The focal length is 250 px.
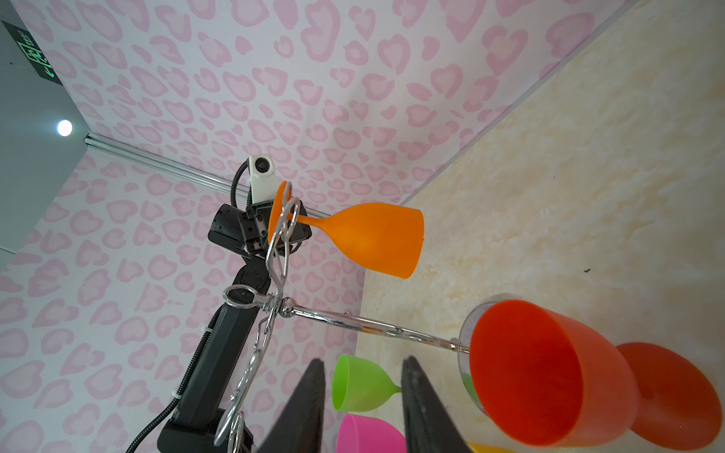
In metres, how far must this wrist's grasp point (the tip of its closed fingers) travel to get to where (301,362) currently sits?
0.831

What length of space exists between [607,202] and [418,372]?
34.5 centimetres

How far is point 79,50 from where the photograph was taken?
1.840ft

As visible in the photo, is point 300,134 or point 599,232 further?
point 300,134

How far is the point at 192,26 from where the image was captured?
48.4cm

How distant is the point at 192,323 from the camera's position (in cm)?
74.7

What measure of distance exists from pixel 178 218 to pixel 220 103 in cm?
40.7

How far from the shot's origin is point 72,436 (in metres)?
0.587

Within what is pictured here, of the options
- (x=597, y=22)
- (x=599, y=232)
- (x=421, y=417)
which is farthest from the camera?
(x=597, y=22)

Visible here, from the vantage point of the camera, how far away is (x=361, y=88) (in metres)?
0.527

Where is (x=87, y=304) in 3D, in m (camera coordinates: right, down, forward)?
(-0.725, 0.189, 0.672)

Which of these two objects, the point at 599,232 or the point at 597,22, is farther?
the point at 597,22

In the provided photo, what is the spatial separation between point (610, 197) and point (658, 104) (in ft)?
0.330

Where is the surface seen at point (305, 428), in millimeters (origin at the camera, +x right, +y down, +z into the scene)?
(-14, 48, 65)

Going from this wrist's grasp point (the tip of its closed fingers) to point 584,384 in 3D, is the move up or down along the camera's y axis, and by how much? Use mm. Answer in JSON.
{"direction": "down", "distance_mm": 28}

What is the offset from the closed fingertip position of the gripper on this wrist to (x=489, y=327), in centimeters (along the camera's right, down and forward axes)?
(10.6, 2.5, 11.2)

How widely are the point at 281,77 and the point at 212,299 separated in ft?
2.083

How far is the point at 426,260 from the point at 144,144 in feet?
2.981

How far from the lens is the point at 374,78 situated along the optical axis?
1.657 ft

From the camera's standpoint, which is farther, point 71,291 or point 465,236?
point 71,291

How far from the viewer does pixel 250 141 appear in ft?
2.349

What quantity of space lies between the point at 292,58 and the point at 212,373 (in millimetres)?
544

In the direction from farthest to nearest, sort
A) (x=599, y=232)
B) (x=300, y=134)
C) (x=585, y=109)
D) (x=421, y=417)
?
(x=300, y=134) → (x=585, y=109) → (x=599, y=232) → (x=421, y=417)

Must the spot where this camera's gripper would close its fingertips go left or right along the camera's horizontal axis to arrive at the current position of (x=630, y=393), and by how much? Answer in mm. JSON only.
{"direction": "right", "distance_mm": 167}

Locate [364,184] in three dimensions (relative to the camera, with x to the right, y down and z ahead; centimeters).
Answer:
(1.3, -12.7, 79.7)

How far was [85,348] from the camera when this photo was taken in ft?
2.112

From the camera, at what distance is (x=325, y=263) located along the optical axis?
965 millimetres
